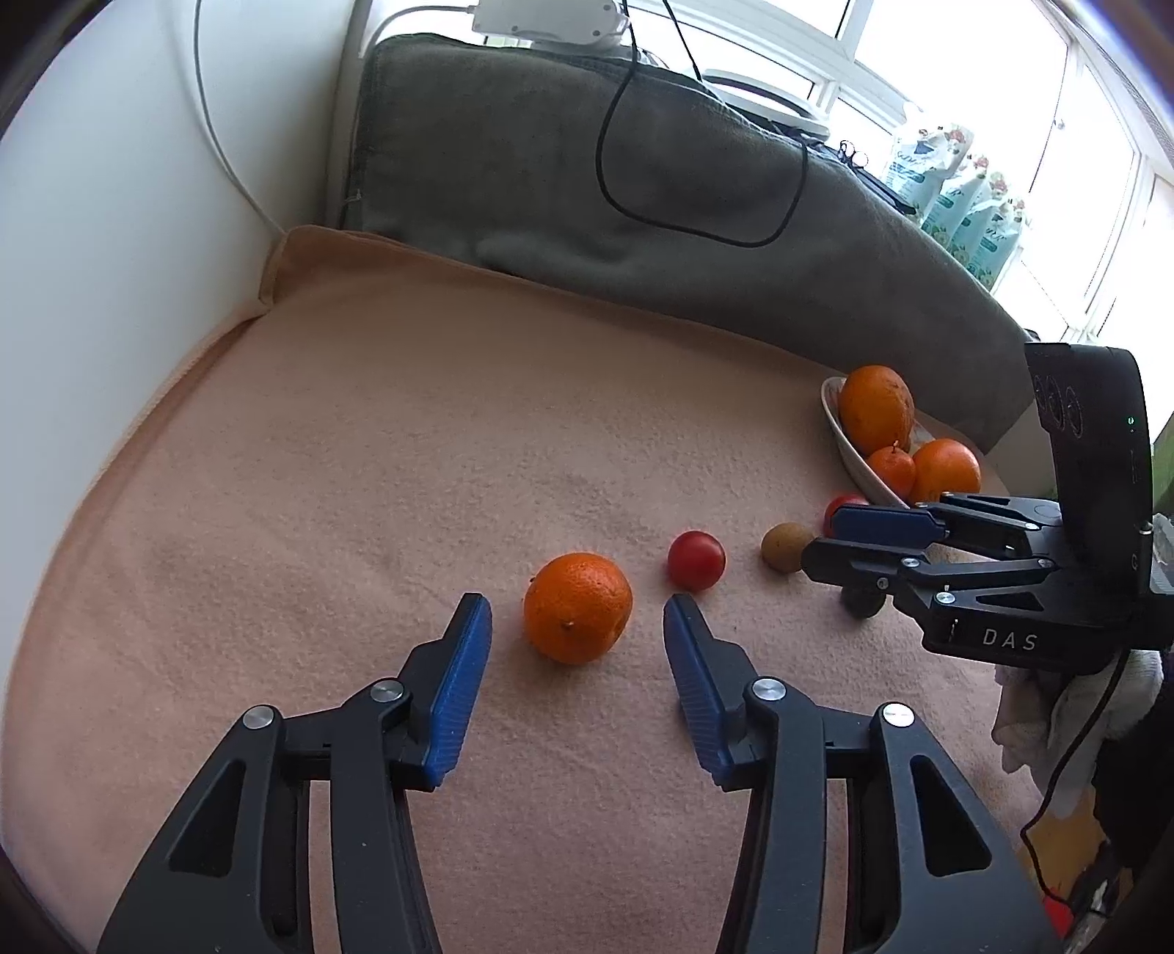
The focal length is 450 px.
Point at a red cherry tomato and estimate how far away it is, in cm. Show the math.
Pixel: (695, 555)
Edge pixels: (696, 530), (696, 591)
Apparent size = 591 - 530 = 61 px
Physical size ≈ 2.6 cm
Distance from the camera = focal length * physical size / apparent size = 450 * 2.6 / 61 = 19.2 cm
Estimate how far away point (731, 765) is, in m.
0.060
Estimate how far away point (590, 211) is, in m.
0.285
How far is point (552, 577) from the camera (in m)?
0.136
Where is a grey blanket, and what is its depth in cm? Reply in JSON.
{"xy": [475, 144], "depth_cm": 24.9}
